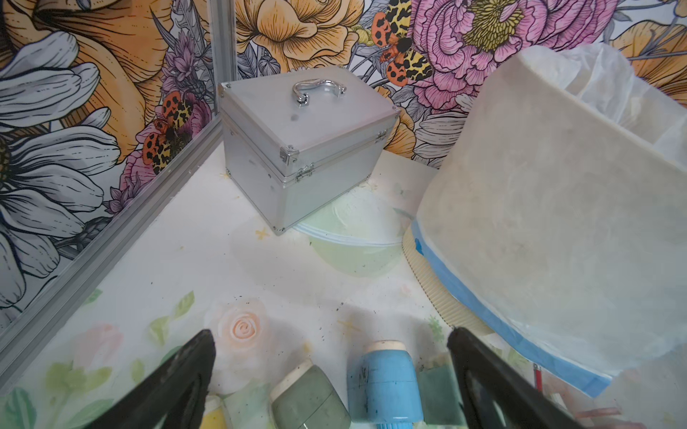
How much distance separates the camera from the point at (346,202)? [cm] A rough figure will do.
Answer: 48cm
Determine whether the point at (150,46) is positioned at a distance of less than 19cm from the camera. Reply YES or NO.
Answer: NO
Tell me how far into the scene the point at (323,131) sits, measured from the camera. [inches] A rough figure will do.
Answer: 13in
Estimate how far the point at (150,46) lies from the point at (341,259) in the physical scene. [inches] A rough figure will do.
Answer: 16in
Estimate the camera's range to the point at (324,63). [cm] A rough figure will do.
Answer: 52cm
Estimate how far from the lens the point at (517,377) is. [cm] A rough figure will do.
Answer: 7cm
